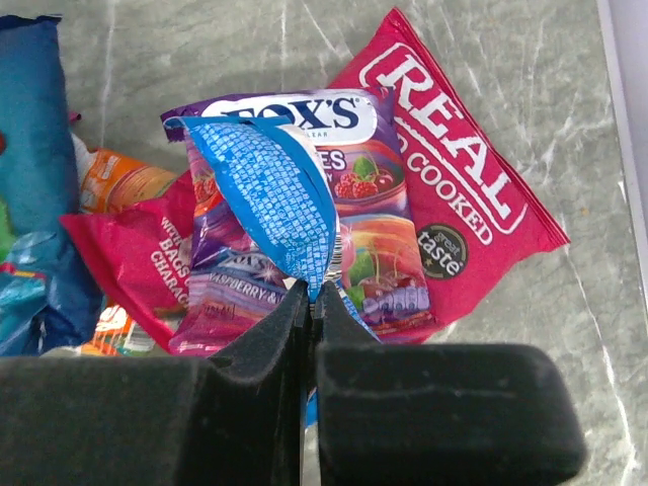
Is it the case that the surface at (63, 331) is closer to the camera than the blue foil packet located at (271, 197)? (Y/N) N
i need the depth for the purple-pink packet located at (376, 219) 21.1 centimeters
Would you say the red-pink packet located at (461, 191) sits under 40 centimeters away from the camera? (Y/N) Y
